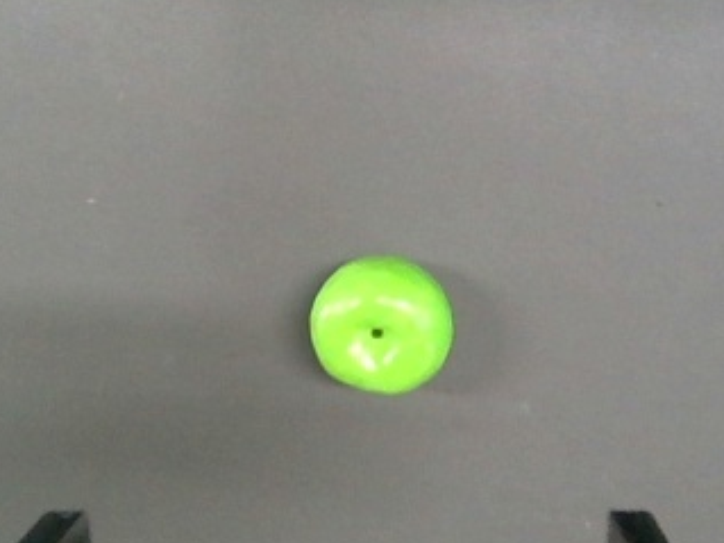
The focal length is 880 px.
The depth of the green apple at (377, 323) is 47.7 centimetres.
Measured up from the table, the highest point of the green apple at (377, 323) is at 6.2 centimetres.
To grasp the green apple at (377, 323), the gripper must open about 7.8 centimetres.
